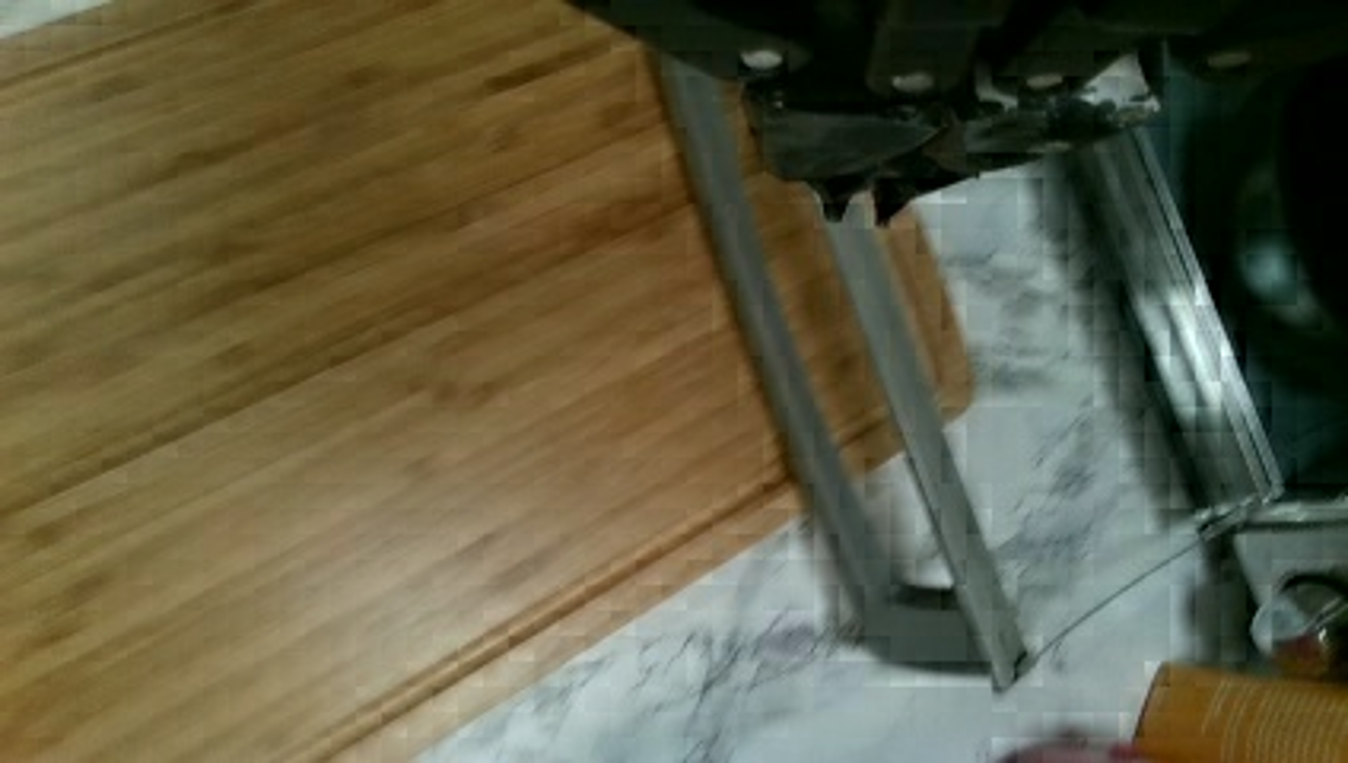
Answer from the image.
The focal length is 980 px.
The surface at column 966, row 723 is 0.000 m above the counter.
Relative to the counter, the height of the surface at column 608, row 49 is 0.018 m.
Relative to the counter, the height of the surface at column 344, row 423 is 0.017 m.
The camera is 0.394 m above the counter.
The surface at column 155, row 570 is 0.016 m above the counter.
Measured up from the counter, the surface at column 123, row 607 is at 0.016 m.
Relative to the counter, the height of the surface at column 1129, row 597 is 0.000 m.
